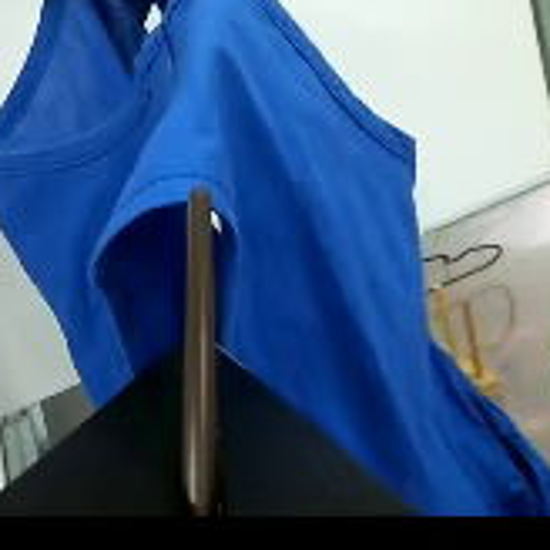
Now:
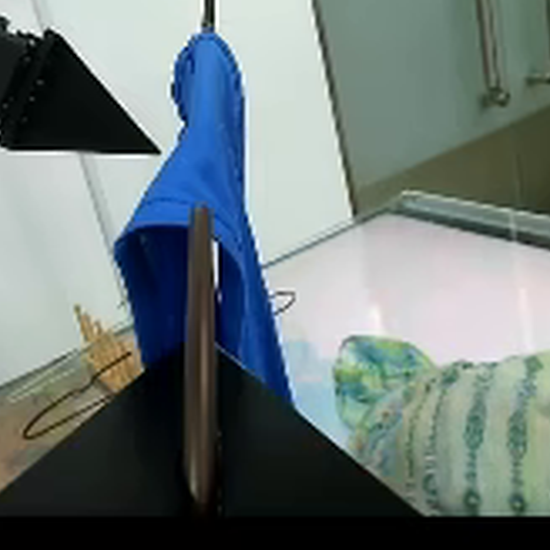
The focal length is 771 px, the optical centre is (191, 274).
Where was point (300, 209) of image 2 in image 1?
[501, 155]
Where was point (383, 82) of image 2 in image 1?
out of view
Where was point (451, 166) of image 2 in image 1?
out of view
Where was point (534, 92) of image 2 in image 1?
out of view
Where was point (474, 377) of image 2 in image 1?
out of view
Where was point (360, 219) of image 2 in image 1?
out of view
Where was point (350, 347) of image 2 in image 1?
out of view
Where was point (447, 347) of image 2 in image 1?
out of view
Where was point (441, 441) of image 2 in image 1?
out of view
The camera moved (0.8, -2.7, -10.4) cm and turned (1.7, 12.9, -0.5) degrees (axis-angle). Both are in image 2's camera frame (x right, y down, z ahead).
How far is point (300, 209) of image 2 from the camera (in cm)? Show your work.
In image 1: (501, 155)
Lens distortion: small
Corrected for the turn = (501, 155) rotated by (-1.7, -12.9, 0.5) degrees = (313, 187)
Disparity in y = 187 - 209 = -22 px
Pixels from centre = 187 - 274 = -87 px
Depth = (focal length * move down - pixels from centre * move ahead) / disparity = (771 * (-2.7) - (-87) * (-10.4)) / (-22) = (-2081.7 - 904.8) / (-22) = -2986.5 / (-22) = 135.8 cm
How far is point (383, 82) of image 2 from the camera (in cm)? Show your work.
In image 1: out of view, so can't triangulate
Depth by eye ~ 173.3 cm
